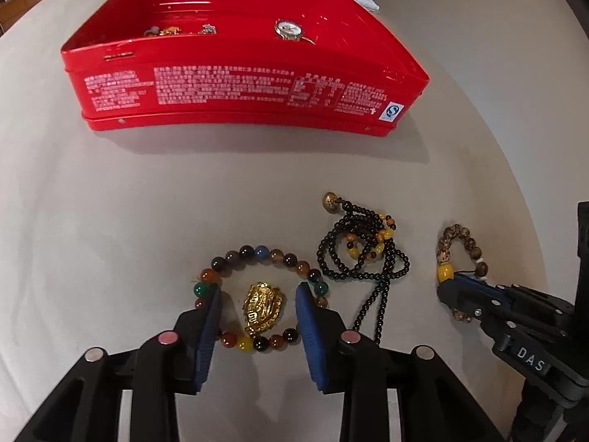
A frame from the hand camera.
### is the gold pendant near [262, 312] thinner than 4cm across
Yes.

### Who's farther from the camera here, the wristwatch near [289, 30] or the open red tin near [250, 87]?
The wristwatch.

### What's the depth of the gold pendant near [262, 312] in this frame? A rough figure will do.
Approx. 12cm.

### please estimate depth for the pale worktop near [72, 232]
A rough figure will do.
Approx. 12cm.

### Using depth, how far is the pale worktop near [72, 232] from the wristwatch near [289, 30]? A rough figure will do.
Approx. 26cm.

